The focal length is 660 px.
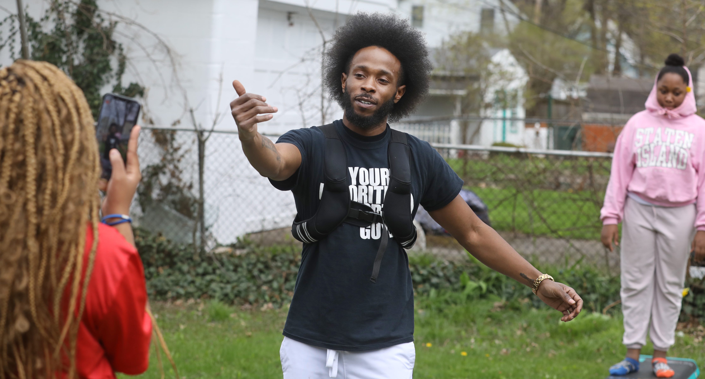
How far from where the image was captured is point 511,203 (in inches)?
305

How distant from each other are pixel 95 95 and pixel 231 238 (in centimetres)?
234

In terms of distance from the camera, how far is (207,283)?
6.98 m

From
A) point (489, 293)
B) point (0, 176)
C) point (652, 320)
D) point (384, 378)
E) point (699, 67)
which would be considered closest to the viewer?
point (0, 176)

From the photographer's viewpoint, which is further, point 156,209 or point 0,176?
point 156,209

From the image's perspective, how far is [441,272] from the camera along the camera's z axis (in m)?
7.03

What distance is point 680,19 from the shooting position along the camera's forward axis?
33.9ft

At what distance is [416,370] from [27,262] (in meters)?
3.87

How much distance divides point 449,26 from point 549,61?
515cm

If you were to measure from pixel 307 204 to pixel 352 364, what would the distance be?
0.68 meters

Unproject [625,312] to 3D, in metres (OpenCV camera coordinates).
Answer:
(2.09, 0.94, 5.02)

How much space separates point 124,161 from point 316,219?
0.84m

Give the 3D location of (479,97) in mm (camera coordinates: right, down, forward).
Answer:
(4507, -3249, 23188)

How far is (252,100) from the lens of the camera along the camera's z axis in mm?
2348

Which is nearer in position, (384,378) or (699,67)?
(384,378)

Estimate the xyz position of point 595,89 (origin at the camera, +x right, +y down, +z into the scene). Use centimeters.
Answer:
(531, -219, 1436)

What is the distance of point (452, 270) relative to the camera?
23.1ft

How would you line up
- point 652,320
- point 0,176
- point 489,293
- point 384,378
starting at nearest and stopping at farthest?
point 0,176, point 384,378, point 652,320, point 489,293

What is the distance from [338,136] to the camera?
2805 millimetres

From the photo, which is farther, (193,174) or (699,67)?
(699,67)

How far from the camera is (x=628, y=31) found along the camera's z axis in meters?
20.3

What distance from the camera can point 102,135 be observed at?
77.4 inches

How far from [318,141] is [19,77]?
1291 millimetres
